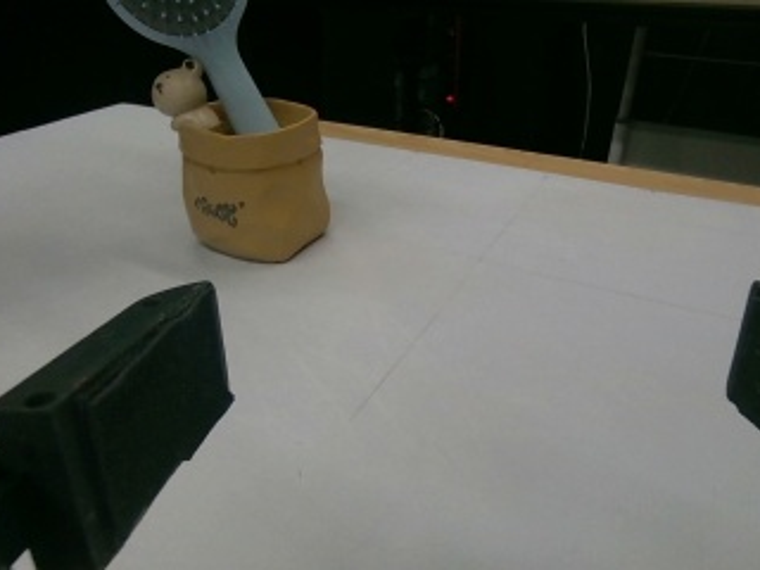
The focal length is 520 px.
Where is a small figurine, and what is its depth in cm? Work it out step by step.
Position in the image: (176, 89)
Opposite edges: (158, 108), (205, 92)
Size in pixels = √((205 - 158)² + (108 - 92)²) = 50 px
Actual size ≈ 2.6 cm
Depth = focal length · actual size / size in pixels = 520 · 2.6 / 50 = 27.0 cm
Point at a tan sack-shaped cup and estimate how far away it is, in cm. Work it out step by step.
Position in the image: (255, 193)
Opposite edges: (183, 193), (322, 174)
Size in pixels = √((322 - 183)² + (193 - 174)²) = 140 px
Actual size ≈ 7.9 cm
Depth = focal length · actual size / size in pixels = 520 · 7.9 / 140 = 29.3 cm
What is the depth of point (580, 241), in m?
0.321
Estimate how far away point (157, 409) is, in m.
0.070
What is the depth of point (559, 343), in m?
0.239
